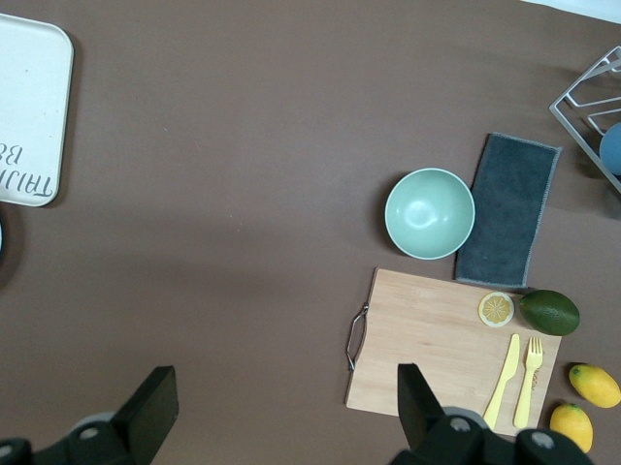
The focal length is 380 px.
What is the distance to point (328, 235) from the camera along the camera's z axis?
590 mm

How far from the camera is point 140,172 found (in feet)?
1.863

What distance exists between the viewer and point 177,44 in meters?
0.551

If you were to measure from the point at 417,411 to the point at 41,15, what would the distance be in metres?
0.706

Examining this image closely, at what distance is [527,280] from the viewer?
610 mm

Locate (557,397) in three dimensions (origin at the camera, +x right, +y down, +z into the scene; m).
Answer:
(0.416, 0.279, 0.633)

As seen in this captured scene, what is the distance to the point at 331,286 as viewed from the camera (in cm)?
59.8

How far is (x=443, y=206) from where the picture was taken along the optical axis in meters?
0.575

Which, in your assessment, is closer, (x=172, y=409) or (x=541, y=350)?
(x=172, y=409)

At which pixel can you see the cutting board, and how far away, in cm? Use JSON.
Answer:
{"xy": [446, 350], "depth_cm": 60.6}

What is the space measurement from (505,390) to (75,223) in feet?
2.423

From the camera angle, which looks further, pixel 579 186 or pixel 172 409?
pixel 579 186

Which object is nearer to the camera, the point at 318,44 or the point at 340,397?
the point at 318,44

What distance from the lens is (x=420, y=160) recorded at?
0.584 metres

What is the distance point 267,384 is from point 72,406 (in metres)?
0.316

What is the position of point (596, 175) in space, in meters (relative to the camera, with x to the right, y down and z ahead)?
(0.456, -0.094, 0.598)

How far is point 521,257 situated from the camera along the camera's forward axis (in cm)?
60.4
